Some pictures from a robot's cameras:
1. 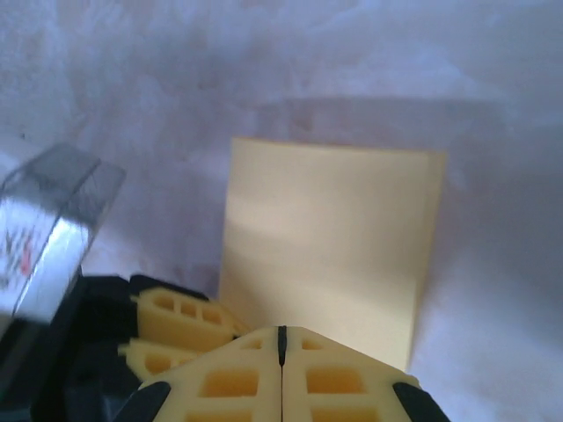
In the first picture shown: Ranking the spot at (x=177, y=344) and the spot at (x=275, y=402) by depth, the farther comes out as the spot at (x=177, y=344).
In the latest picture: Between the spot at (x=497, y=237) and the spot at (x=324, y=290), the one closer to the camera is the spot at (x=497, y=237).
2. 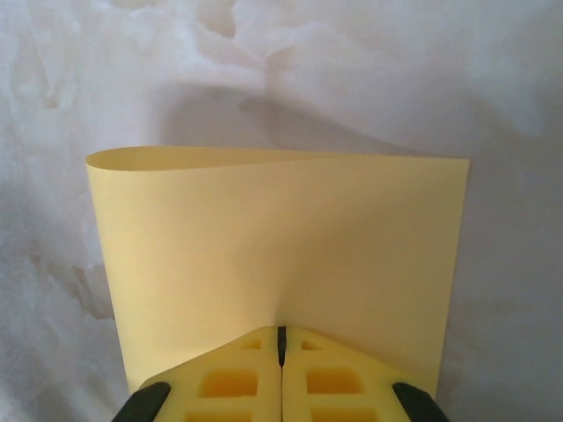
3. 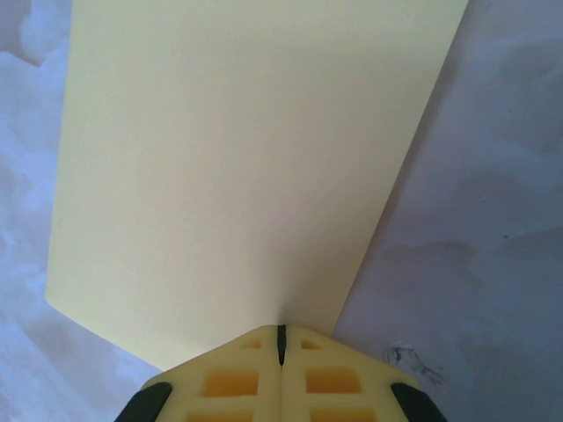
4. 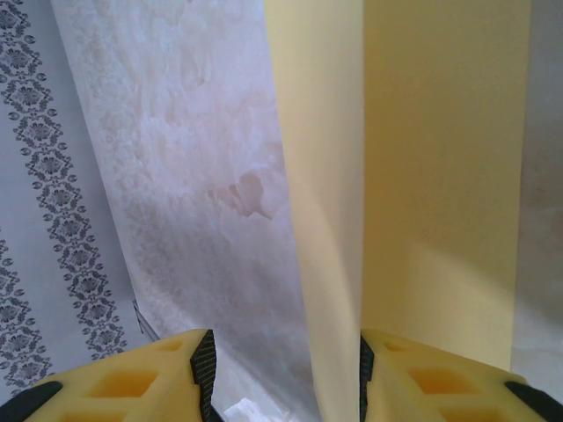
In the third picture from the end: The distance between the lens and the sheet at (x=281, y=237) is 7.9 centimeters.
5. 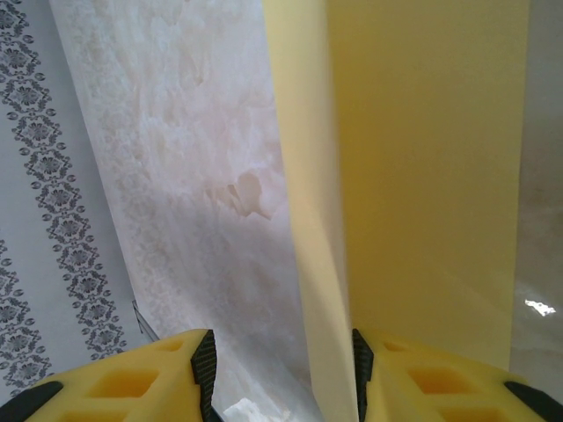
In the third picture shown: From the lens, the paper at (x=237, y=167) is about 8.9 centimeters away.
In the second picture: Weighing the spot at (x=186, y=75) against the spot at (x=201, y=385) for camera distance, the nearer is the spot at (x=201, y=385).
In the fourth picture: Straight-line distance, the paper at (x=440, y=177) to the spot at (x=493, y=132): 1.9 centimeters.
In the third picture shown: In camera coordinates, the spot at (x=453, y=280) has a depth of 7.5 centimeters.
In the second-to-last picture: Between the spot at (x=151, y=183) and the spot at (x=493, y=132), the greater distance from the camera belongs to the spot at (x=151, y=183).
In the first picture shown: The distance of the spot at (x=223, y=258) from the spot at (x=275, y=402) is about 11.4 centimeters.
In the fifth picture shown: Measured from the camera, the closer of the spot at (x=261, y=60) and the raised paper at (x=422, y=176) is the raised paper at (x=422, y=176).
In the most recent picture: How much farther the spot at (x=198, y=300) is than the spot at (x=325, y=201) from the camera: 19.4 centimeters.
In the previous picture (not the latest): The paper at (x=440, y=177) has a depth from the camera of 10.3 centimeters.
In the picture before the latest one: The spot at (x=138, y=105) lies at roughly 32.7 centimeters from the camera.
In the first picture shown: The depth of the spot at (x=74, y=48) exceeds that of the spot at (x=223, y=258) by 12.8 centimeters.
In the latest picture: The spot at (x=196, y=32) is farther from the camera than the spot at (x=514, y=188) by 10.9 centimeters.
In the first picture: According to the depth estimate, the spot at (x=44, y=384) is 10.3 centimeters from the camera.
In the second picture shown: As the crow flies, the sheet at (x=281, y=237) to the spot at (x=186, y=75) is 5.5 centimeters.
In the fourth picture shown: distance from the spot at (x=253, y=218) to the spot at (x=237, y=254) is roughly 4.3 centimeters
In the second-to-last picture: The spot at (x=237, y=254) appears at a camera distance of 23.9 centimeters.
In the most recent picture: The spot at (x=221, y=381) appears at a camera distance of 35.8 centimeters.
